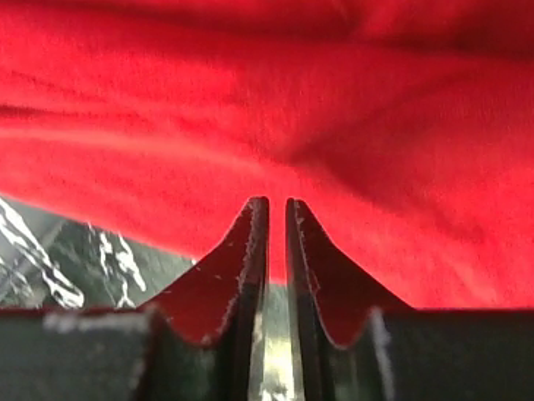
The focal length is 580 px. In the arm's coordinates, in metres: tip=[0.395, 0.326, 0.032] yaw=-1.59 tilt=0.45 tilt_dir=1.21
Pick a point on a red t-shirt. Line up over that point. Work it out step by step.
Red t-shirt: pixel (247, 0)
Where the gripper would land: (287, 193)
Gap right in the image ≈ -0.013 m
Gap up in the image ≈ 0.050 m
Image right, in the arm's axes = (cos(yaw), sin(yaw)) = (cos(-1.59), sin(-1.59)) = (-0.019, -1.000)
Image up, in the arm's axes = (-sin(yaw), cos(yaw)) = (1.000, -0.019)
Move = gap right × image right + gap up × image up = -0.013 × (-0.019, -1.000) + 0.050 × (1.000, -0.019) = (0.050, 0.012) m
New position = tip + move = (0.395, 0.326) + (0.050, 0.012) = (0.445, 0.338) m
Distance to move = √(0.050² + 0.012²) = 0.051 m
Lined up before moving (within 0.02 m)? 0.051 ≥ 0.02, so no
